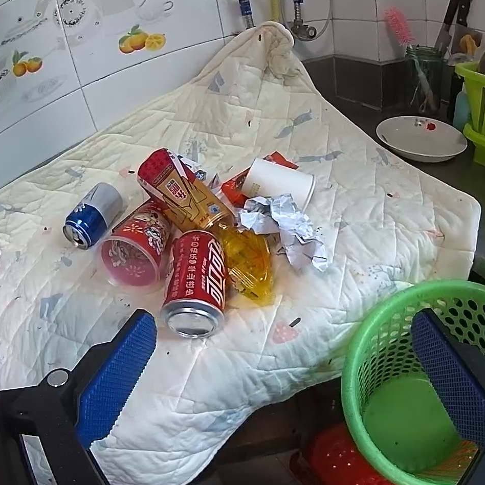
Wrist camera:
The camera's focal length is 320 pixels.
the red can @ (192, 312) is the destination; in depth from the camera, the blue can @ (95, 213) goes closer
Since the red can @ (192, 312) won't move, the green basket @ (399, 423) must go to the left in the image to meet it.
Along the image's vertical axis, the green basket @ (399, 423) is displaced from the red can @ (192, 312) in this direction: down.
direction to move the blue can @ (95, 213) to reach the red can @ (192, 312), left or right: right
